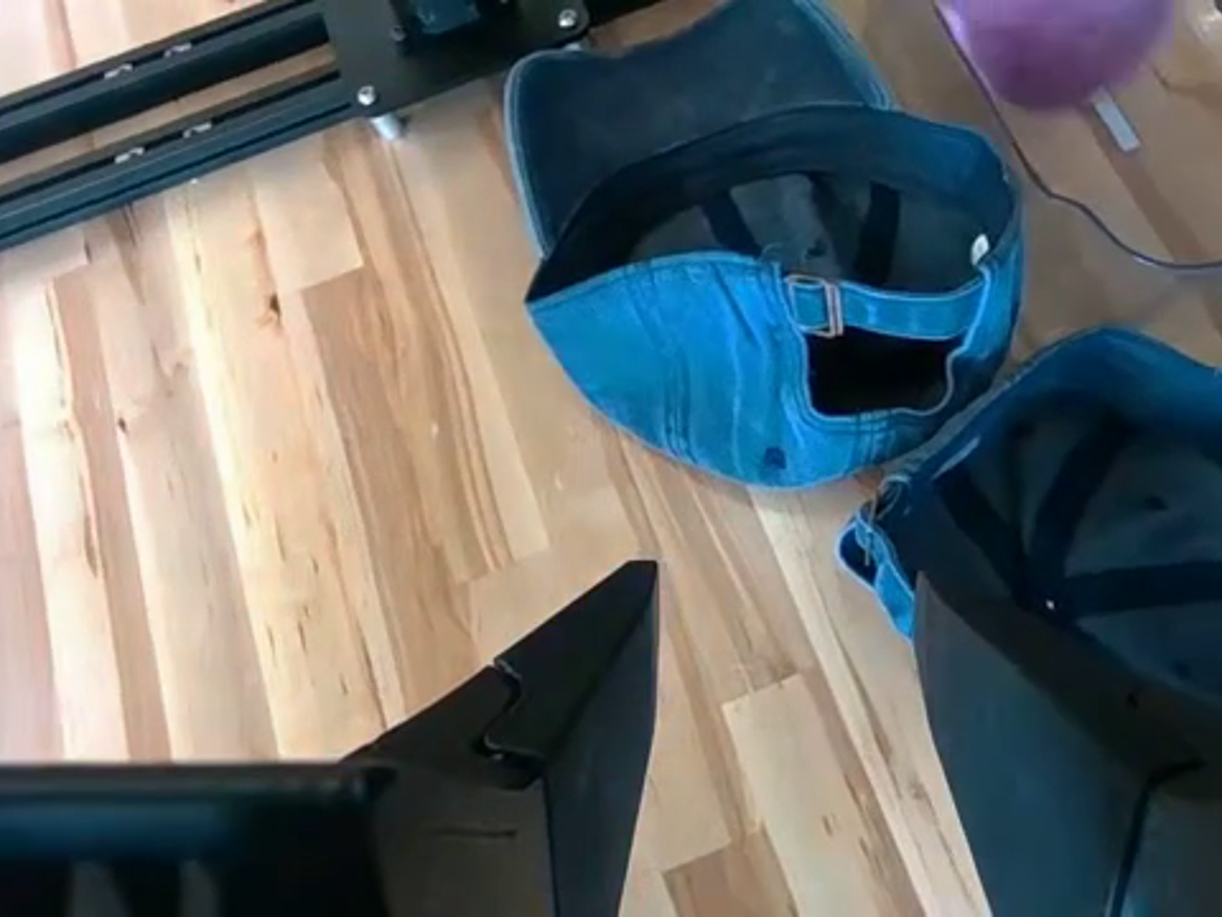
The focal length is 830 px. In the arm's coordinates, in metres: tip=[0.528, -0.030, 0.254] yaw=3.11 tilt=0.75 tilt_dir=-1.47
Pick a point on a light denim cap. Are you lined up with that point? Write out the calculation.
Light denim cap: at (765, 281)
Where the gripper would land if lowered straight down: (830, 739)
Gap right in the picture: about -0.015 m
Gap up in the picture: about 0.143 m
Picture right, in the arm's axes = (cos(yaw), sin(yaw)) = (cos(3.11), sin(3.11)) = (-1.000, 0.032)
Picture up, in the arm's axes = (-sin(yaw), cos(yaw)) = (-0.032, -1.000)
Move = gap right * picture right + gap up * picture up = -0.015 * (-1.000, 0.032) + 0.143 * (-0.032, -1.000) = (0.010, -0.143) m
New position = tip + move = (0.528, -0.030) + (0.010, -0.143) = (0.538, -0.173) m
Length of the move = sqrt(0.010^2 + (-0.143)^2) = 0.143 m
Lined up (within 0.02 m)? 0.143 >= 0.02, so no
